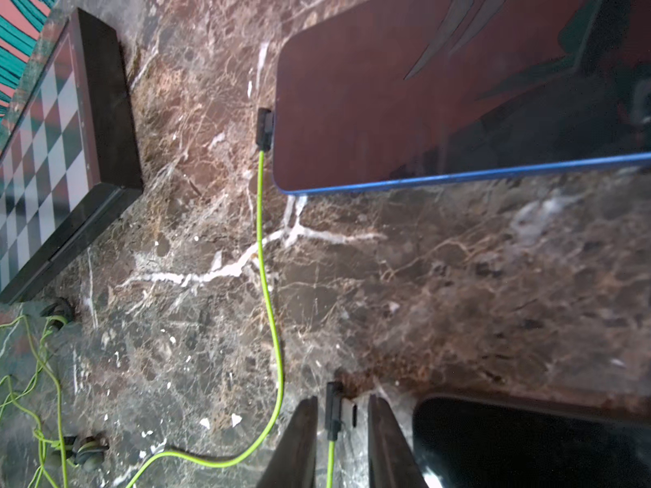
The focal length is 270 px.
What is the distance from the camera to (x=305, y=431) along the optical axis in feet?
0.237

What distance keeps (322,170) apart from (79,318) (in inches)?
11.44

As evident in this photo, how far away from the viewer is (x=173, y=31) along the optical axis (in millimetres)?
201

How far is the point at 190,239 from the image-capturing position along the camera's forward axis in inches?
7.14

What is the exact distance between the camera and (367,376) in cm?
11.1

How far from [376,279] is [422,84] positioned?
2.75 inches

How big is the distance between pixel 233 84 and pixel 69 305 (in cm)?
26.4

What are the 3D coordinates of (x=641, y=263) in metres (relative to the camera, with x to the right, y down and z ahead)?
(0.087, 0.005, 0.070)

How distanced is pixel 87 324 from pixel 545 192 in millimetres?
346

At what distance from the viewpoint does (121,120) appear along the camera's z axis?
219mm

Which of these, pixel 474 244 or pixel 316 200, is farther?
pixel 316 200

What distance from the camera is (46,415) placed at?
0.306 metres

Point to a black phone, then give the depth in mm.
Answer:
[544,443], 74 mm

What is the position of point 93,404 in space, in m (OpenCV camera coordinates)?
(-0.202, 0.131, 0.247)

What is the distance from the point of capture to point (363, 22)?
11.2 cm

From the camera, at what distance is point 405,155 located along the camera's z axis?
0.327ft

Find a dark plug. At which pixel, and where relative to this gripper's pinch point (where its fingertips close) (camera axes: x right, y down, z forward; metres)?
(333, 411), offset (-0.002, 0.012, 0.018)

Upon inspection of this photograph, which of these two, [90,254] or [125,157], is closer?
[125,157]

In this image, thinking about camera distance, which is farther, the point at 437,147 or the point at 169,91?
the point at 169,91
